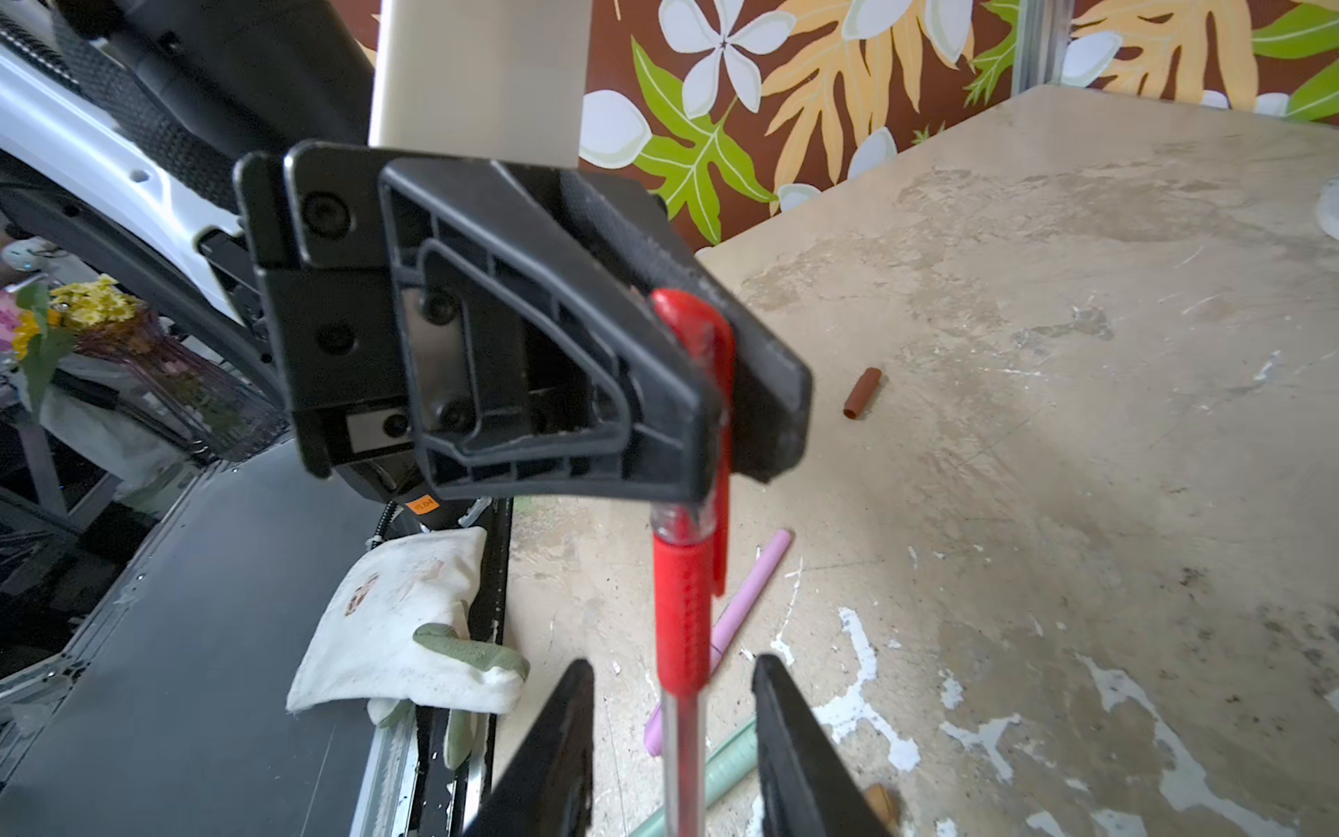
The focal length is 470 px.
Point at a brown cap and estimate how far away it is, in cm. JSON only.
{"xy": [863, 392], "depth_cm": 34.2}
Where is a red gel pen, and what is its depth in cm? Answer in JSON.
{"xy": [679, 615], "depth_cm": 7.2}
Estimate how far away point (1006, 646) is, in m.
0.22
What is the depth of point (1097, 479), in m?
0.25
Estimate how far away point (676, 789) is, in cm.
8.3
